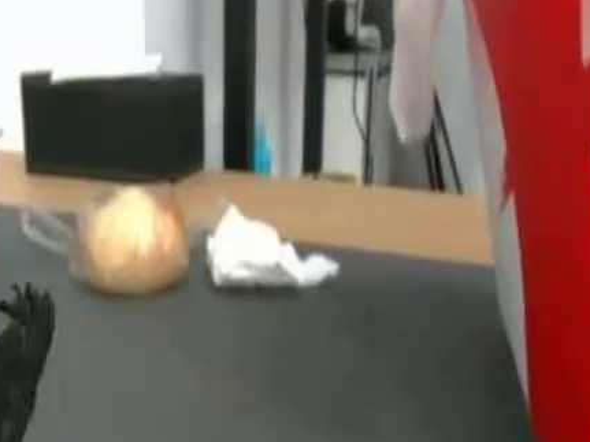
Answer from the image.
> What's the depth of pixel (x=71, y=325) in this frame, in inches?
Approximately 17.6 inches.
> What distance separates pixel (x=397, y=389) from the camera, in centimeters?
Its depth is about 38.3 centimeters.
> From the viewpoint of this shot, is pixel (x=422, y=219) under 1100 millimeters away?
yes
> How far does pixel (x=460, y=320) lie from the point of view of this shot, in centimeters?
Maybe 46.9 centimeters.
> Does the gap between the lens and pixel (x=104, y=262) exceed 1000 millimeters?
no
